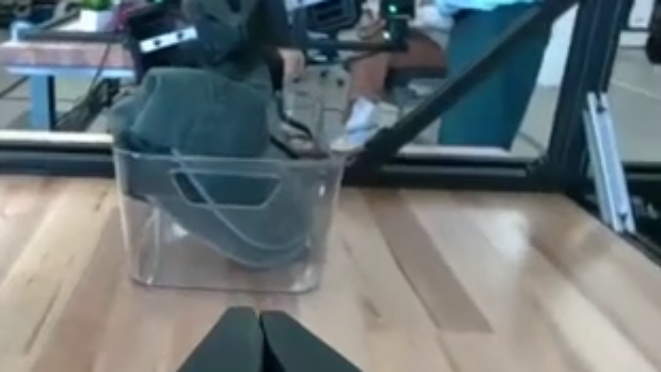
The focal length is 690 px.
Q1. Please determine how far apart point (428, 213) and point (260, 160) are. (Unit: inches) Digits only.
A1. 7.7

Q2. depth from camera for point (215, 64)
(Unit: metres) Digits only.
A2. 0.543

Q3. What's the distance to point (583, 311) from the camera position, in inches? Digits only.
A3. 20.2

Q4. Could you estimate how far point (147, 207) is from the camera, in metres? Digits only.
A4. 0.509

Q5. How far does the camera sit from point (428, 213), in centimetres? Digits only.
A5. 66.4

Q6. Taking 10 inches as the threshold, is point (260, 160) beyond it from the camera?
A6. Yes.

